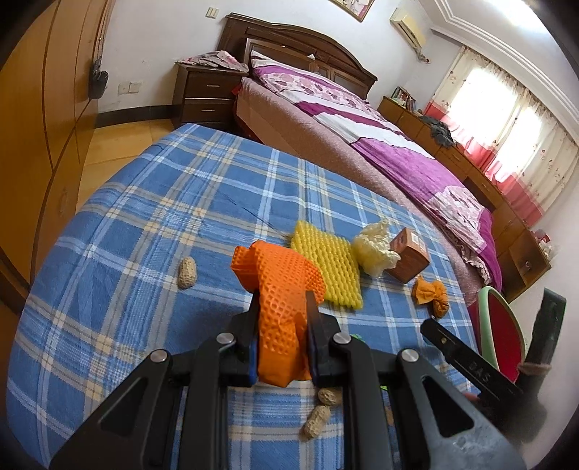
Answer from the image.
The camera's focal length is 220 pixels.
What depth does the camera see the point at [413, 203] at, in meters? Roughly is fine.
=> 0.76 m.
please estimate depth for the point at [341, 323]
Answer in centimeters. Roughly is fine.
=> 19 cm.
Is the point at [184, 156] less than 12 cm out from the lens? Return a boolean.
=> False
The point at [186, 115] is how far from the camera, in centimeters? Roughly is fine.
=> 126 cm.
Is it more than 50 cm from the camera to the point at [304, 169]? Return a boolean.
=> False
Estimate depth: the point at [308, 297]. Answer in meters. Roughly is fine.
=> 0.10 m.
